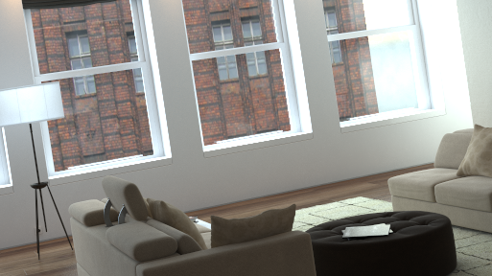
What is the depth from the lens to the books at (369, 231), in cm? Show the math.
Opposite edges: (342, 233), (390, 229)
Physical size across the view ≈ 32.5 cm
Size in pixels = √((390 - 342)² + (233 - 229)²) = 48 px
Focal length ≈ 850 px
Depth = focal length · physical size / size in pixels = 850 · 32.5 / 48 = 575.5 cm
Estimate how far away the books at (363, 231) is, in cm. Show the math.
Opposite edges: (342, 233), (390, 229)
Physical size across the view ≈ 32.4 cm
Size in pixels = √((390 - 342)² + (233 - 229)²) = 48 px
Depth = focal length · physical size / size in pixels = 850 · 32.4 / 48 = 573.8 cm
